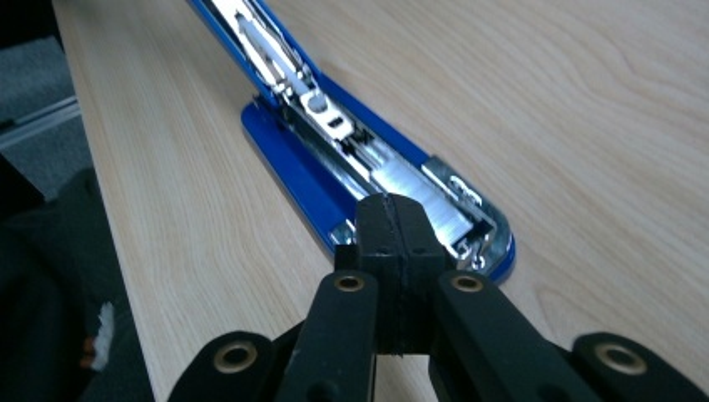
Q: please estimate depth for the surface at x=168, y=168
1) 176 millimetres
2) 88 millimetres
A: 1
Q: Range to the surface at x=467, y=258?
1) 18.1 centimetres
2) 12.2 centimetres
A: 2
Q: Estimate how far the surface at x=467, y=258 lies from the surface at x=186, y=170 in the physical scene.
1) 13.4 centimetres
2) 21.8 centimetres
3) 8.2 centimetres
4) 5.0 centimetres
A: 1
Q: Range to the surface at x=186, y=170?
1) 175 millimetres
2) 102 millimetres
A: 1
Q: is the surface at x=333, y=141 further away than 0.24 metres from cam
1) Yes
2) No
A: 2
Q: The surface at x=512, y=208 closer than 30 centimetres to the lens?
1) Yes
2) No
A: 1
